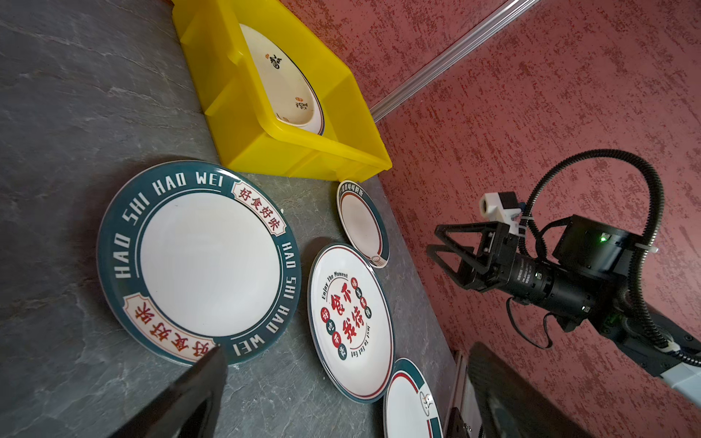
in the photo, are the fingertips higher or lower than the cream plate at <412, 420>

Higher.

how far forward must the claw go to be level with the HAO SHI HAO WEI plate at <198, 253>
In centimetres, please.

12.5 centimetres.

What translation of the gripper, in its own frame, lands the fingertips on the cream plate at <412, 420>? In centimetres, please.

Right 10.3 centimetres / down 36.0 centimetres / forward 15.0 centimetres.

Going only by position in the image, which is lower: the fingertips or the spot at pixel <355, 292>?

The fingertips.

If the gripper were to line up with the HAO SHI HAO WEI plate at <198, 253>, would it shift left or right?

Left.

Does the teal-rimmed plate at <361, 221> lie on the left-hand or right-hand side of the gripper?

Right.

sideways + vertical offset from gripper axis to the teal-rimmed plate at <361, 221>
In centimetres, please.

Right 2.9 centimetres / down 15.6 centimetres.

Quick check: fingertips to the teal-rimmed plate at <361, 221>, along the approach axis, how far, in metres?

0.402 metres.

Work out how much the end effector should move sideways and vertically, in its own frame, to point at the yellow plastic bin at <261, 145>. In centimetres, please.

Left 9.4 centimetres / up 3.3 centimetres.

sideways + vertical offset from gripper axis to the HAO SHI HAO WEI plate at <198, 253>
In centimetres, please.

Left 13.7 centimetres / down 4.1 centimetres.

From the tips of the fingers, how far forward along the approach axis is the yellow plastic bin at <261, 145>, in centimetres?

20.9 centimetres.

